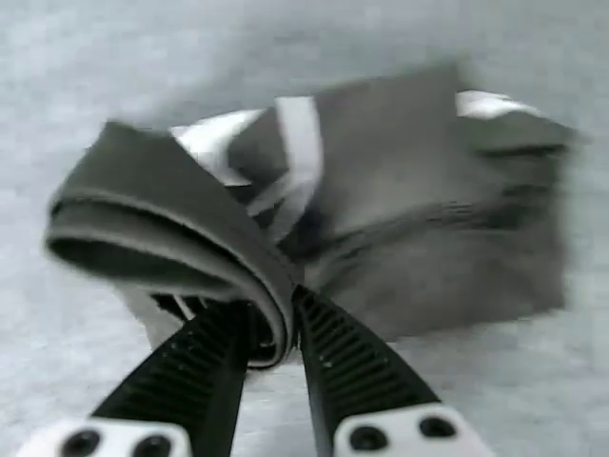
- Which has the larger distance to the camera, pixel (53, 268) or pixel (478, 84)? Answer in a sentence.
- Pixel (53, 268) is deeper.
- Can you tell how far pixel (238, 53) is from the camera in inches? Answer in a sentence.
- It's 7.4 inches away.
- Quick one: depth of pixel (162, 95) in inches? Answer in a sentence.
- It's roughly 7.7 inches from the lens.
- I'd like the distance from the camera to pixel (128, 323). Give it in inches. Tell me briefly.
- Roughly 9.3 inches.
